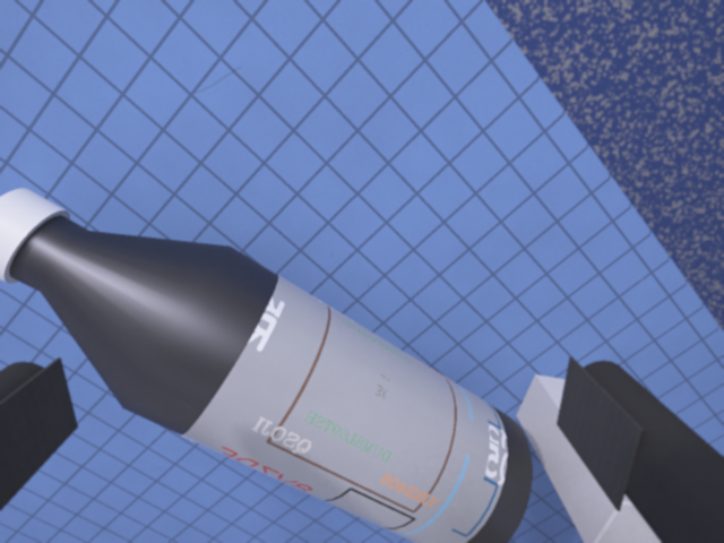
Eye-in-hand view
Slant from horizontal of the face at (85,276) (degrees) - 40 degrees
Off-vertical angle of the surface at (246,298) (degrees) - 24 degrees
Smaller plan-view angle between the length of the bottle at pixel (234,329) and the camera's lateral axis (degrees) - 36 degrees
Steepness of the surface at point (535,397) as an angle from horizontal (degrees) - 90 degrees
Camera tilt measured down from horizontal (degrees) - 66 degrees
